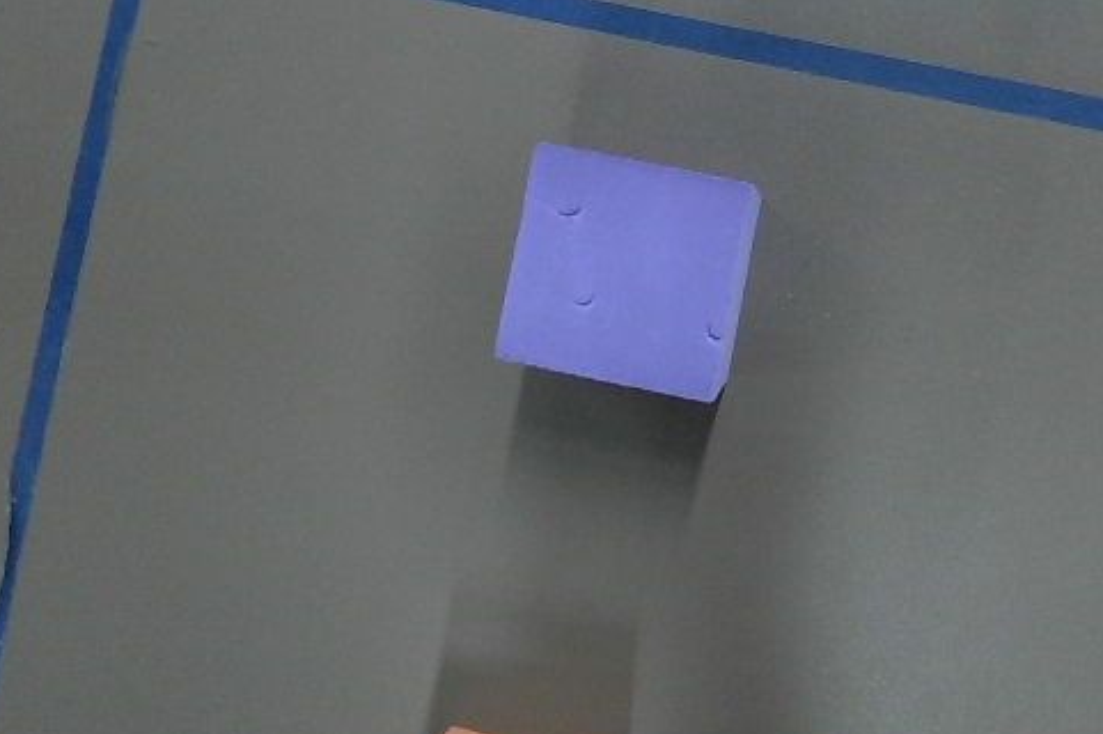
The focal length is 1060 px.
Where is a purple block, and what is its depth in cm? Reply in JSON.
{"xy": [634, 248], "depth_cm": 28.4}
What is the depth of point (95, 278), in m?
0.363
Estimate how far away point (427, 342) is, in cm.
35.1
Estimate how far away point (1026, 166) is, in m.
0.333
